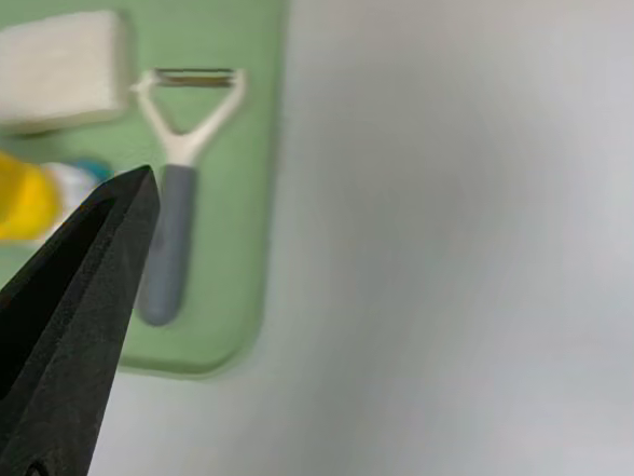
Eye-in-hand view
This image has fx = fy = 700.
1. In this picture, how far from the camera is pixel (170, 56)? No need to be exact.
Roughly 0.41 metres from the viewpoint.
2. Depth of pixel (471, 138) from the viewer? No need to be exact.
Pixel (471, 138) sits about 0.35 metres away.
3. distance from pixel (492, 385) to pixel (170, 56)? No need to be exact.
Roughly 0.25 metres.
